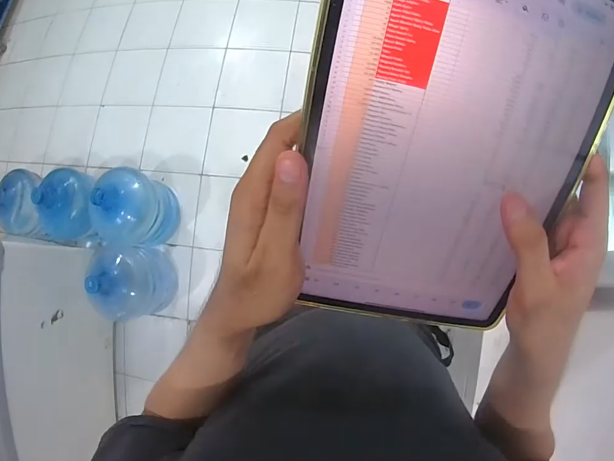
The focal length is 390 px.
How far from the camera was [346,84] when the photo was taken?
181 millimetres

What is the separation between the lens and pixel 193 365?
30.3 cm

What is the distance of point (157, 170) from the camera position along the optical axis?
163.2 cm

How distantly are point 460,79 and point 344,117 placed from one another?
0.206ft

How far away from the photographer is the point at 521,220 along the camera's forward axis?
18.1 cm

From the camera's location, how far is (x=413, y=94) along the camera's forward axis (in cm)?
17.9

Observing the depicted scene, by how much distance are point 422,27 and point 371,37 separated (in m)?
0.025

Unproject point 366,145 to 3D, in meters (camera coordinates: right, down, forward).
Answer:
(0.031, -0.045, 0.200)

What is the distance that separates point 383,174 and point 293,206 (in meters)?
0.052

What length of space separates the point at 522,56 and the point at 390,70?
68 mm

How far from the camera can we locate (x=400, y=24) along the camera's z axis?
0.159m

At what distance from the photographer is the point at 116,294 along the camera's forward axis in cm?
119.5

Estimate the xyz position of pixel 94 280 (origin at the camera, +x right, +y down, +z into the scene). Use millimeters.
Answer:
(-682, 165, 1096)

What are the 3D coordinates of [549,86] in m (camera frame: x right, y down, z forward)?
(0.124, -0.074, 0.161)

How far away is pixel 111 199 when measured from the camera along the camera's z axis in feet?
3.894

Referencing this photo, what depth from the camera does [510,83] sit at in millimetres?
166
